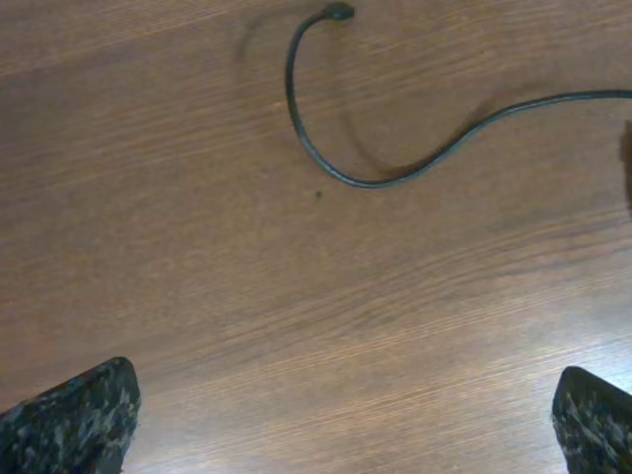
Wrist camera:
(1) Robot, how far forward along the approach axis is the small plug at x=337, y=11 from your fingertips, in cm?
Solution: Looking down the gripper's axis, the fingertips are behind the small plug at x=337, y=11 by 32.0 cm.
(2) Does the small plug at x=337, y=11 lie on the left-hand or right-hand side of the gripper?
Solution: The small plug at x=337, y=11 lies to the gripper's left.
